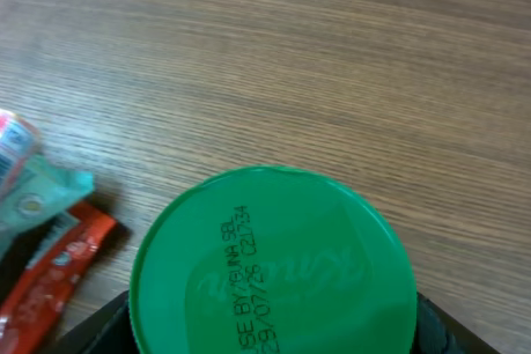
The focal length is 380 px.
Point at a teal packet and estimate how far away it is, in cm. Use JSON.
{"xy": [48, 190], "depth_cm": 18.9}
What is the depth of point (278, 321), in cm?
7.9
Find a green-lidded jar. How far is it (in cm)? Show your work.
Position in the image: (273, 288)
Edges: (132, 274), (412, 274)
Size in pixels = 412 − 132 = 280 px
Real size ≈ 6.3 cm
Distance from the camera = focal length × real size / size in pixels = 380 × 6.3 / 280 = 8.6 cm
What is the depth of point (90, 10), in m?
0.271
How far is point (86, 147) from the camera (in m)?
0.229
